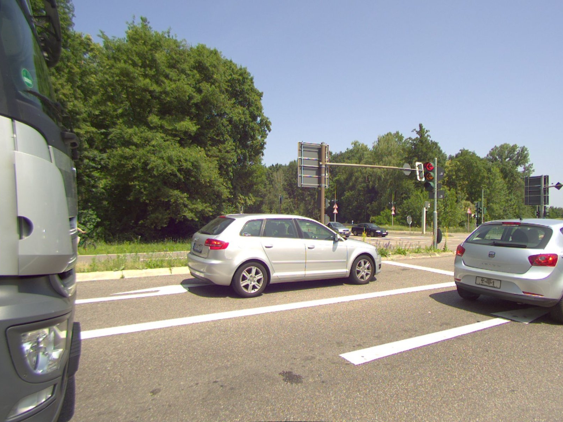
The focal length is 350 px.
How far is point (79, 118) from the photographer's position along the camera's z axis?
1982 cm

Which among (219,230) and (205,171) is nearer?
(219,230)

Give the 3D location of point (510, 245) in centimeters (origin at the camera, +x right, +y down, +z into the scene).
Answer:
(336, 50, 498)

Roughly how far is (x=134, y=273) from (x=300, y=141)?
56.9 feet

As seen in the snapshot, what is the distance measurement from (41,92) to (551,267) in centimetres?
590

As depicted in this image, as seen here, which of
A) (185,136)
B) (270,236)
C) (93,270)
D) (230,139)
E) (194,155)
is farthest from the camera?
(230,139)

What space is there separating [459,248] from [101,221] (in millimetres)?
23408

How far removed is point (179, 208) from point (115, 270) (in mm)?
15395

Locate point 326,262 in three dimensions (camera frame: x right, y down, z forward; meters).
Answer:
(0.90, 0.99, 6.85)

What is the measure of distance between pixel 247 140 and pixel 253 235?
30729 mm

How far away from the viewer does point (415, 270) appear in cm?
865

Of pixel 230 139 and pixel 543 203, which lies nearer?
pixel 230 139

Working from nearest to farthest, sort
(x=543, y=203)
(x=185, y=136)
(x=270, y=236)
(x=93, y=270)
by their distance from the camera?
(x=270, y=236), (x=93, y=270), (x=185, y=136), (x=543, y=203)

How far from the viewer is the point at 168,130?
24.9 metres

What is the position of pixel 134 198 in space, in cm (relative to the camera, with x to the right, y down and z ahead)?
(-1062, -86, 2544)

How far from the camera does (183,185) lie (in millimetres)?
26515

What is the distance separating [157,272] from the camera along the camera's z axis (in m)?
7.79

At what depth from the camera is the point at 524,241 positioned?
4937 millimetres

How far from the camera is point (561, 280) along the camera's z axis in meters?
4.60

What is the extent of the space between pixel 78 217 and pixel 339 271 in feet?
65.2

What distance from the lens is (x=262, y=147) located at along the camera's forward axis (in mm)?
33204

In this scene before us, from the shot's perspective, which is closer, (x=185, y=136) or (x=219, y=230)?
(x=219, y=230)

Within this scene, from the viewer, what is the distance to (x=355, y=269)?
733 centimetres
